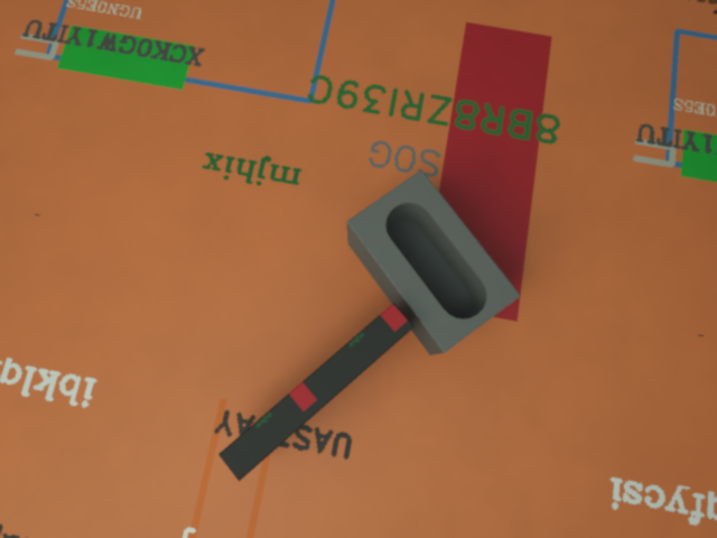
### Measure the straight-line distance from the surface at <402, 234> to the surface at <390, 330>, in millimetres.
69

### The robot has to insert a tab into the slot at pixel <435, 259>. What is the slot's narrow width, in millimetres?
24

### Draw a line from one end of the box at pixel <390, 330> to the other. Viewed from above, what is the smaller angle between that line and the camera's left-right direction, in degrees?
41

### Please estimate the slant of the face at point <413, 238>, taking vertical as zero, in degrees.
90

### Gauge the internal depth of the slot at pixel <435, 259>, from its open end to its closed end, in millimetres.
31

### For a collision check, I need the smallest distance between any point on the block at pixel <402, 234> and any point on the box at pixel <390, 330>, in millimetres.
5

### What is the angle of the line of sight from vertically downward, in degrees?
11

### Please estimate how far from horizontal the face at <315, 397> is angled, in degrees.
0

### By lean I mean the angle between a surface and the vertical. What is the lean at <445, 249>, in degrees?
0

